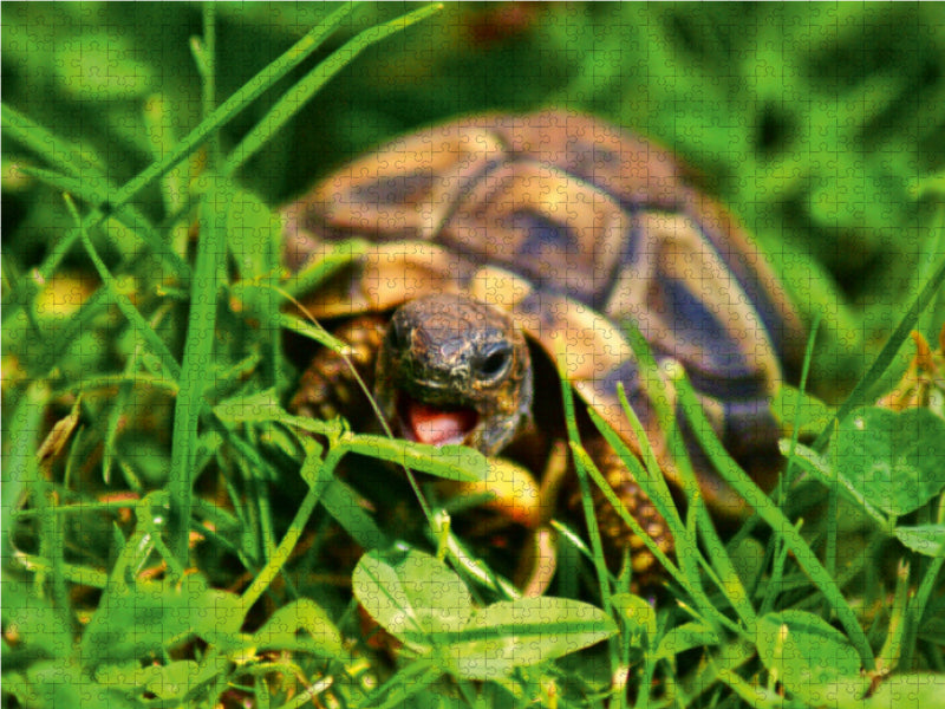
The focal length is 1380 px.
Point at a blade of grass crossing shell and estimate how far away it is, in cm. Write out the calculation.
Pixel: (773, 519)
Endpoints: (673, 377), (874, 665)
Span in the image = √((874 − 673)² + (665 − 377)²) = 351 px
Physical span ≈ 4.0 cm
Distance = focal length × physical span / span in the image = 1380 × 4.0 / 351 = 15.7 cm
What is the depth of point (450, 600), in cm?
15.9
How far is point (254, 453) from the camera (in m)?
0.177
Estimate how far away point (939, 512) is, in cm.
17.4
